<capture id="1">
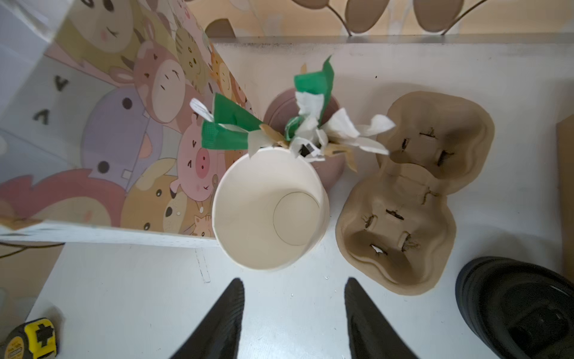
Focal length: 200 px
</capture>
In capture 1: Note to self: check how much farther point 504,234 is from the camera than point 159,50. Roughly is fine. 0.10m
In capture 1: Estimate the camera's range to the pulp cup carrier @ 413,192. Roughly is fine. 0.22m
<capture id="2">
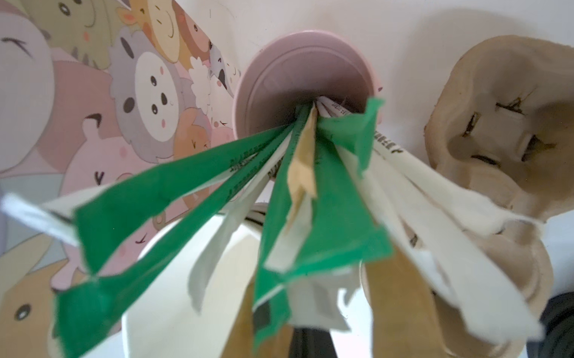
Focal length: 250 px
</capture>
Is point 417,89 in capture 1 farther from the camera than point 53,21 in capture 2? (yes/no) yes
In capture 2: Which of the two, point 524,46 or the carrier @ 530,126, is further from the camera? the carrier @ 530,126
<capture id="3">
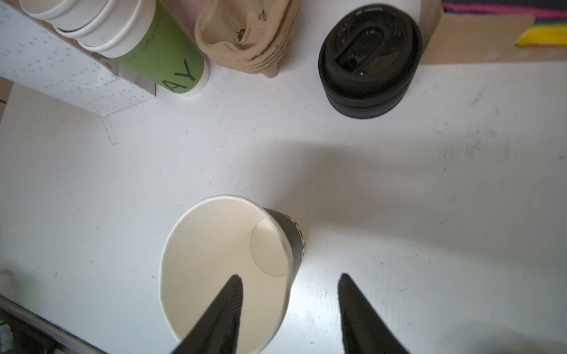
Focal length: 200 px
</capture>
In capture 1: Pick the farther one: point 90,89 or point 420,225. point 420,225
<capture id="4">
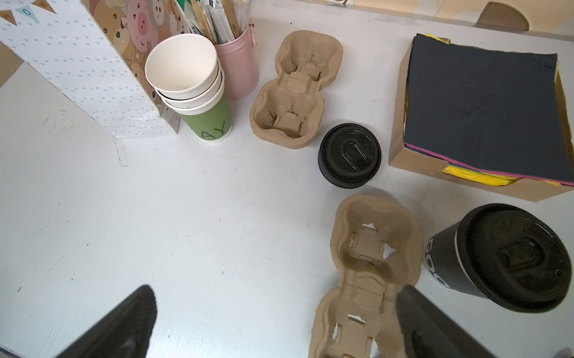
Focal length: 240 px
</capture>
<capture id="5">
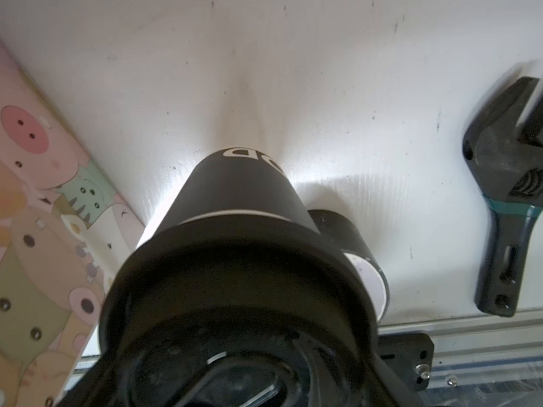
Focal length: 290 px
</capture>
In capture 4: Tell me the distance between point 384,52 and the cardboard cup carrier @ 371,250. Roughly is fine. 0.35m
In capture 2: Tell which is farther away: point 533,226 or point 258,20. point 258,20
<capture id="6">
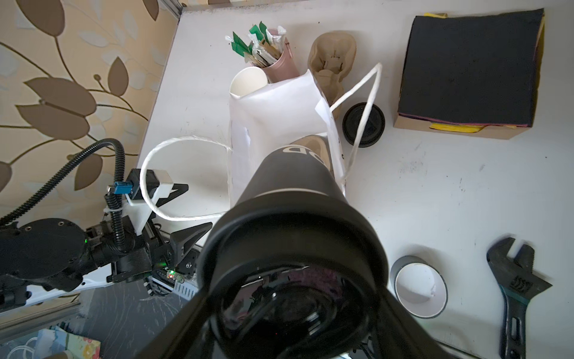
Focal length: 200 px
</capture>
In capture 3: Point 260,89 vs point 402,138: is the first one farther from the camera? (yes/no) yes
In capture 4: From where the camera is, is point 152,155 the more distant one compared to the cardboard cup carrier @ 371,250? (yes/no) yes
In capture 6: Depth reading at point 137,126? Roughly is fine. 0.73m
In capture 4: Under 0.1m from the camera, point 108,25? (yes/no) no
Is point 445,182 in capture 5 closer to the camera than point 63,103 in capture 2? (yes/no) no
